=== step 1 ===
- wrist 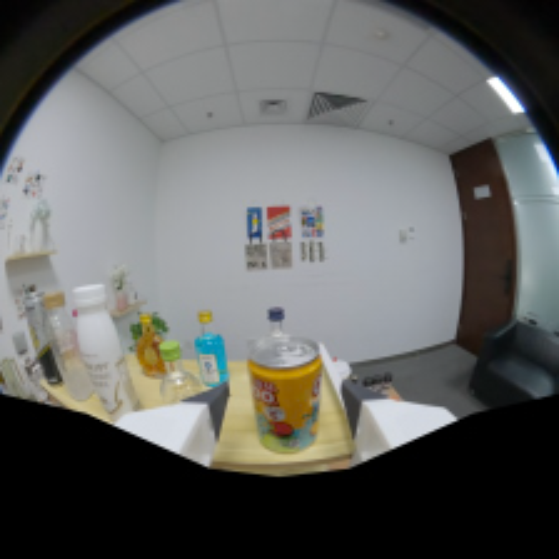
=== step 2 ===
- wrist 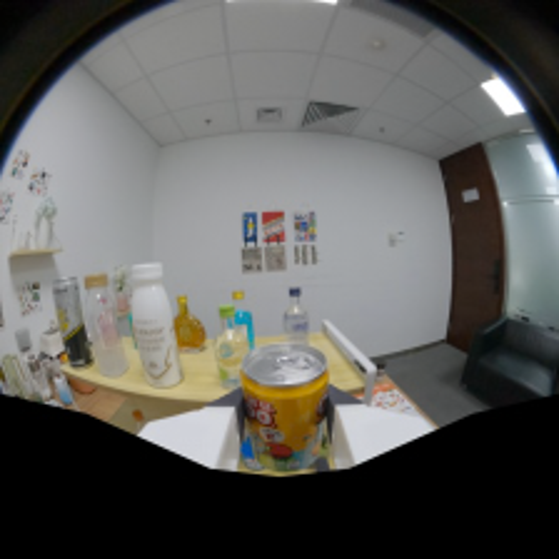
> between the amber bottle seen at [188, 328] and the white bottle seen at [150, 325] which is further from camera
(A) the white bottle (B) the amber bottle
(B)
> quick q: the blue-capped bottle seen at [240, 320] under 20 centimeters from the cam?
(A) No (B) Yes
(A)
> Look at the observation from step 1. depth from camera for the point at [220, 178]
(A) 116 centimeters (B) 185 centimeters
(B)
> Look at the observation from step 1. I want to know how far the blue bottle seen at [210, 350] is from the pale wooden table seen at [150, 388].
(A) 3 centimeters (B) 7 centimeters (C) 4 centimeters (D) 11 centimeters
(D)
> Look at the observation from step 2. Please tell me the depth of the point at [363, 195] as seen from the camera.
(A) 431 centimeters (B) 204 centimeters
(B)
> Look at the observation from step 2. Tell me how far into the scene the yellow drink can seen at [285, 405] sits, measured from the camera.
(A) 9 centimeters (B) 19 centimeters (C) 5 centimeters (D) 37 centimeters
(A)
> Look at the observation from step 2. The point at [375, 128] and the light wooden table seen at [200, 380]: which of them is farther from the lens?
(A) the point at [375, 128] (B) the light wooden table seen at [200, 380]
(A)
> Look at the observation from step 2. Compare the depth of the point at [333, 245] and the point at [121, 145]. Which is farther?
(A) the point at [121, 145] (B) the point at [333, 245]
(B)
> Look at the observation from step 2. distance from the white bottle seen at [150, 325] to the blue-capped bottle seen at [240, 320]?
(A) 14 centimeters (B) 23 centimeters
(A)
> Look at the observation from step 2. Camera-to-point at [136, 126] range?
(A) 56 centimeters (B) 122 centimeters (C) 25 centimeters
(B)
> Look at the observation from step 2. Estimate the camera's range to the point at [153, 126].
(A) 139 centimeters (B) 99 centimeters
(A)
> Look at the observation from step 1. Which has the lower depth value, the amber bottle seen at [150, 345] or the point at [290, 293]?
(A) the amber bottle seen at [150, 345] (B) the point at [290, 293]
(A)
